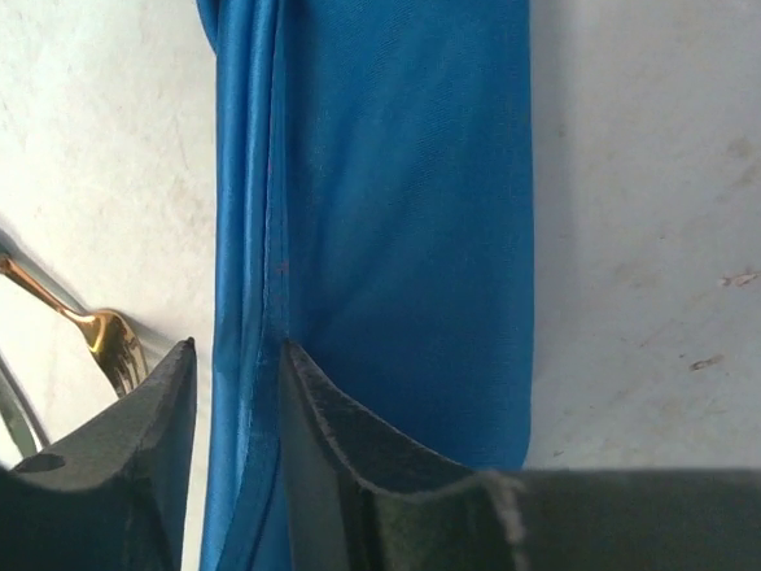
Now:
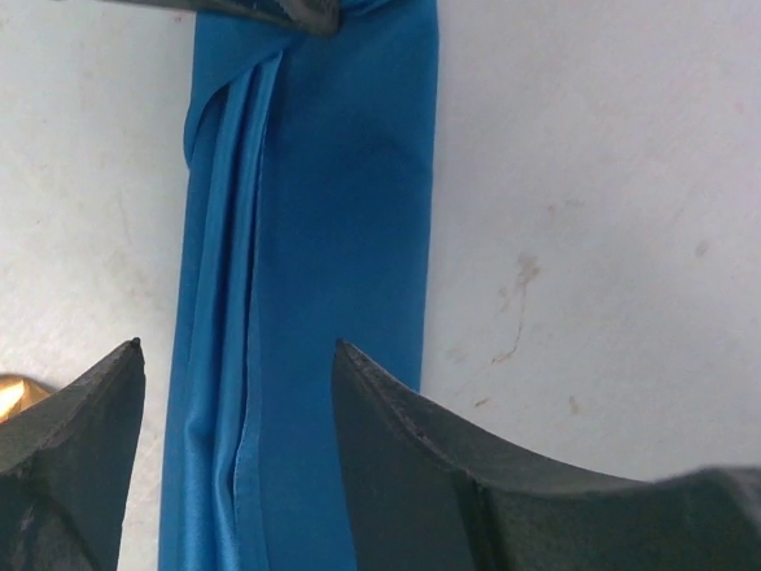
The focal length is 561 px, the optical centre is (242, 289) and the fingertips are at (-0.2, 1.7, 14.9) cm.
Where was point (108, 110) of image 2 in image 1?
[160, 37]
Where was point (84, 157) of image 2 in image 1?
[147, 90]
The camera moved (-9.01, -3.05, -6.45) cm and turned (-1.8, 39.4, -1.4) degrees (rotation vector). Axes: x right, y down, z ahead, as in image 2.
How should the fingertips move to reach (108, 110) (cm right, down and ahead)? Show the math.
In image 1: (160, 37)
Lens distortion: small
Without the rotation = (160, 37) rotated by (1.8, -39.4, 1.4) degrees = (-371, -119)
Shift in x = -371 − 108 = -479 px
Pixels from centre = -371 − 242 = -613 px
Depth = (focal length × move right − pixels from centre × move ahead) / shift = (561 × (-9.01) − (-613) × (-6.45)) / (-479) = (-5054.61 − 3953.85) / (-479) = -9008.46 / (-479) = 18.8 cm
Right of the camera = (x − centre x) × depth / focal length = (108 − 242) × 18.8 / 561 = -4.5 cm
Down from the camera = (y − centre y) × depth / focal length = (110 − 289) × 18.8 / 561 = -6.0 cm
From the fingertips = (right, down, depth) − fingertips = (-4.5, -6.0, 18.8) − (-0.2, 1.7, 14.9) = (-4.3, -7.7, 3.9) cm
Is that point where the fingertips would close? no
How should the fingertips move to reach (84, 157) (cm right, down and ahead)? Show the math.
In image 1: (147, 90)
Lens distortion: small
Without the rotation = (147, 90) rotated by (1.8, -39.4, 1.4) degrees = (-401, -47)
Shift in x = -401 − 84 = -485 px
Pixels from centre = -401 − 242 = -643 px
Depth = (focal length × move right − pixels from centre × move ahead) / shift = (561 × (-9.01) − (-643) × (-6.45)) / (-485) = (-5054.61 − 4147.35) / (-485) = -9201.96 / (-485) = 19.0 cm
Right of the camera = (x − centre x) × depth / focal length = (84 − 242) × 19.0 / 561 = -5.4 cm
Down from the camera = (y − centre y) × depth / focal length = (157 − 289) × 19.0 / 561 = -4.5 cm
From the fingertips = (right, down, depth) − fingertips = (-5.4, -4.5, 19.0) − (-0.2, 1.7, 14.9) = (-5.2, -6.2, 4.1) cm
Is that point where the fingertips would close? no
